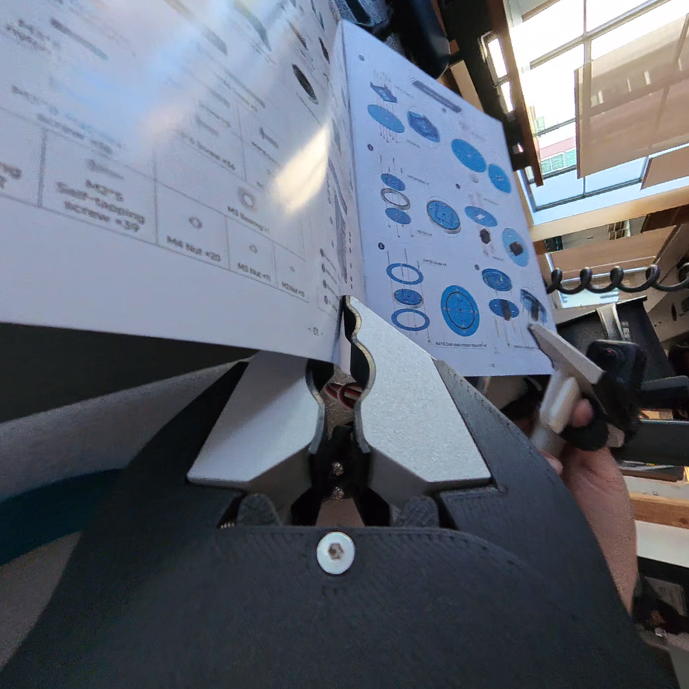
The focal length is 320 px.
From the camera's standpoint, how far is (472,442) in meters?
0.07

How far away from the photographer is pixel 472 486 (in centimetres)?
6.5

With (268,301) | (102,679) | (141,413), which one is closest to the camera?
(102,679)

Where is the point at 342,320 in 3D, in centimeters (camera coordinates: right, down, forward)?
(-0.1, -1.0, 12.9)

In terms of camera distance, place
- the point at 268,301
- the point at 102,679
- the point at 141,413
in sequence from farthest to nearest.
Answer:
the point at 141,413
the point at 268,301
the point at 102,679

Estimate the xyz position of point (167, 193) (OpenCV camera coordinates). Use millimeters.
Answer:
(-35, -30, 62)

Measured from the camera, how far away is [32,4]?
0.188 feet

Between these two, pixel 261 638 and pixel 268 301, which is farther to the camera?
pixel 268 301

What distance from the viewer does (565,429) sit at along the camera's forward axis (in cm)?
24.9

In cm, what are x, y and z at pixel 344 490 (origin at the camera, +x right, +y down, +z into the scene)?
(0.0, 7.4, 17.0)

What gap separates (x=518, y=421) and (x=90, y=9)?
336 mm

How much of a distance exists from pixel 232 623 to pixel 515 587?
0.131ft

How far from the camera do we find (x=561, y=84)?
138.81 inches

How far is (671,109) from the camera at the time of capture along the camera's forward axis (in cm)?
369.6

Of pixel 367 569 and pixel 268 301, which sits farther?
pixel 268 301

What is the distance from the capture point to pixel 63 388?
0.09 metres

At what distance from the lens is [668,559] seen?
432.4 cm

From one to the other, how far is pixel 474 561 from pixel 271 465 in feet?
0.13

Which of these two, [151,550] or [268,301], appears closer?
[151,550]

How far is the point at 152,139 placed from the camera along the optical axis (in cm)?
6.3

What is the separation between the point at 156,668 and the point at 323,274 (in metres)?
0.10

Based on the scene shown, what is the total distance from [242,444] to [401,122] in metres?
0.27

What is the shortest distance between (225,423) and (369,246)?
14.8 centimetres
